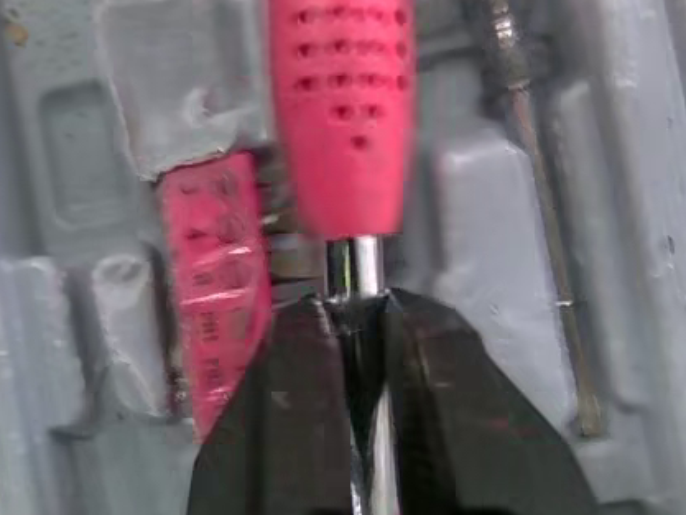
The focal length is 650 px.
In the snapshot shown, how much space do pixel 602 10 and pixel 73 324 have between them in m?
0.106

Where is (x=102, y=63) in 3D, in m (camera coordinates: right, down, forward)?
(-0.046, -0.037, 0.119)

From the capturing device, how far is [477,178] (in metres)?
0.112

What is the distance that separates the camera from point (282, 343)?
0.264 ft

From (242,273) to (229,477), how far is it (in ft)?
0.158

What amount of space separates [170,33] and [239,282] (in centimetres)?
4.5

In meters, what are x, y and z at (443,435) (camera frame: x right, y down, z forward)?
(0.010, 0.018, 0.065)

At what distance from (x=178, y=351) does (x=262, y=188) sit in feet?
0.104

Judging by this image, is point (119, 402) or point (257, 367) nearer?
point (257, 367)

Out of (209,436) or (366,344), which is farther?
(366,344)

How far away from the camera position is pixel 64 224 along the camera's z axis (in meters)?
0.117

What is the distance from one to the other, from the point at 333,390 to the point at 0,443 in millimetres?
68

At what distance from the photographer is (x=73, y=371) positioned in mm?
111

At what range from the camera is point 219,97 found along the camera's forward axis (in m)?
0.109

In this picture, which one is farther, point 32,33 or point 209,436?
point 32,33

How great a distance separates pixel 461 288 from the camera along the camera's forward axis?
0.111 m

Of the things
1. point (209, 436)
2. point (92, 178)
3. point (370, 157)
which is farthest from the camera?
point (92, 178)

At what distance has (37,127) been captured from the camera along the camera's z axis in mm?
119

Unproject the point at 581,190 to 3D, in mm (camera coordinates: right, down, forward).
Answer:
(40, -11, 112)

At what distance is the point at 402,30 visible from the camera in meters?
0.097

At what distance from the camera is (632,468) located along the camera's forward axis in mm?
111

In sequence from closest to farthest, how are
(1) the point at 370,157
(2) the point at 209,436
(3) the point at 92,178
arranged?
(2) the point at 209,436 → (1) the point at 370,157 → (3) the point at 92,178
